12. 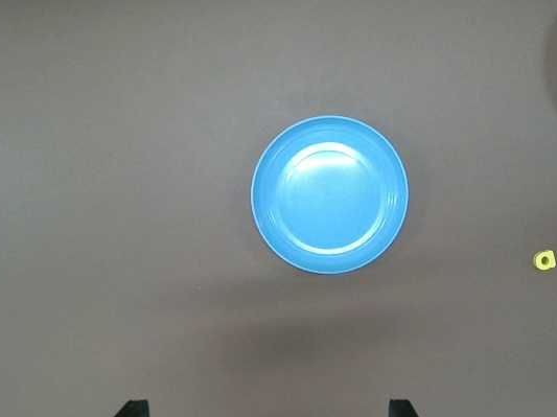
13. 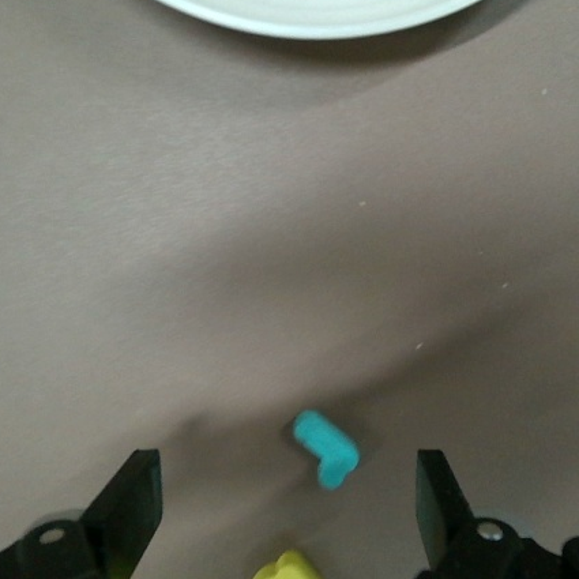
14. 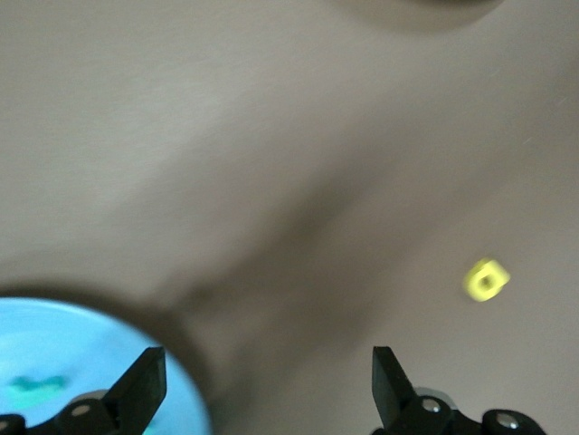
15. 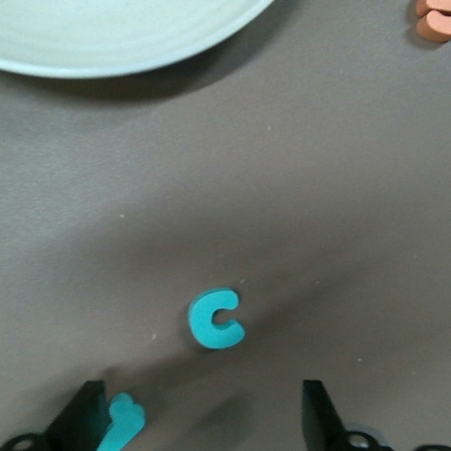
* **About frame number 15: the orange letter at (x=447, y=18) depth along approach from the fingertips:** 0.8 inches
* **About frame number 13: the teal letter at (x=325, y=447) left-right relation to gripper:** right
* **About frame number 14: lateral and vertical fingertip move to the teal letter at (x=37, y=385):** 5.4 inches to the left; 1.4 inches down
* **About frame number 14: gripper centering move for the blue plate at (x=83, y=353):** 4.4 inches to the left; 0.7 inches down
